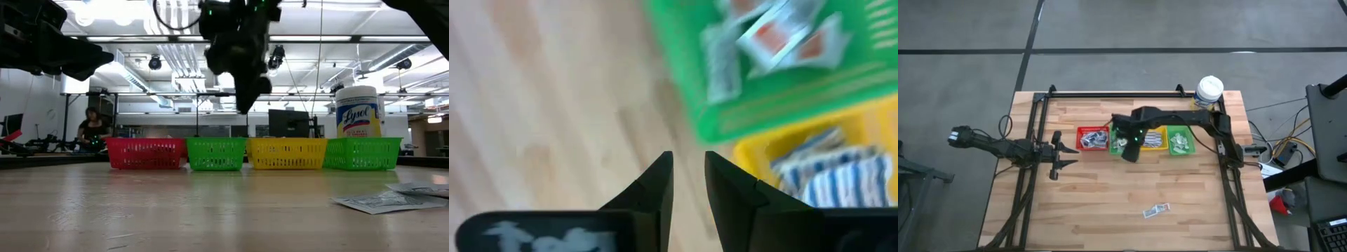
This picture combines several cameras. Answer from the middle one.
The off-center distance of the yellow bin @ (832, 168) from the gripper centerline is 11 centimeters to the right.
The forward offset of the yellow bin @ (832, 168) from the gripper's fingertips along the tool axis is 5 centimeters.
